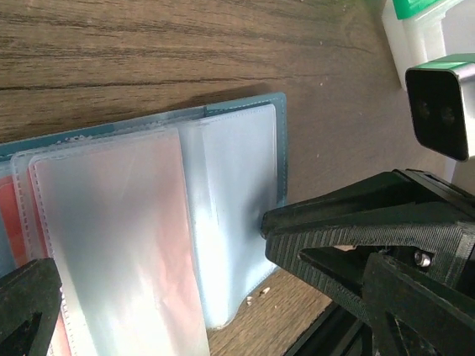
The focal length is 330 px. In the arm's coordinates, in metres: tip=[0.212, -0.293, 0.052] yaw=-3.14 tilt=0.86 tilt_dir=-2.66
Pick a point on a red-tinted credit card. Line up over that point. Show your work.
Red-tinted credit card: pixel (6, 220)
Where the gripper would land: (144, 249)
Offset right in the picture ~ -0.042 m
Offset up in the picture ~ 0.018 m
Picture right, in the arm's axes = (cos(yaw), sin(yaw)) = (cos(-3.14), sin(-3.14)) = (-1.000, -0.002)
Picture up, in the arm's axes = (-sin(yaw), cos(yaw)) = (0.002, -1.000)
Move = offset right * picture right + offset up * picture up = -0.042 * (-1.000, -0.002) + 0.018 * (0.002, -1.000) = (0.042, -0.018) m
Goal = tip + move = (0.212, -0.293) + (0.042, -0.018) = (0.254, -0.311) m
Length of the move = sqrt(0.042**2 + (-0.018)**2) = 0.046 m
Already lined up (within 0.02 m)? 0.046 >= 0.02, so no
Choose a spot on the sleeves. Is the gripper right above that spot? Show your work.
Sleeves: pixel (118, 238)
Where the gripper would land: (144, 249)
Offset right in the picture ~ -0.011 m
Offset up in the picture ~ 0.007 m
Picture right, in the arm's axes = (cos(yaw), sin(yaw)) = (cos(-3.14), sin(-3.14)) = (-1.000, -0.002)
Picture up, in the arm's axes = (-sin(yaw), cos(yaw)) = (0.002, -1.000)
Move = offset right * picture right + offset up * picture up = -0.011 * (-1.000, -0.002) + 0.007 * (0.002, -1.000) = (0.011, -0.007) m
Goal = tip + move = (0.212, -0.293) + (0.011, -0.007) = (0.223, -0.300) m
Length of the move = sqrt(0.011**2 + (-0.007)**2) = 0.013 m
Lined up (within 0.02 m)? 0.013 < 0.02, so yes
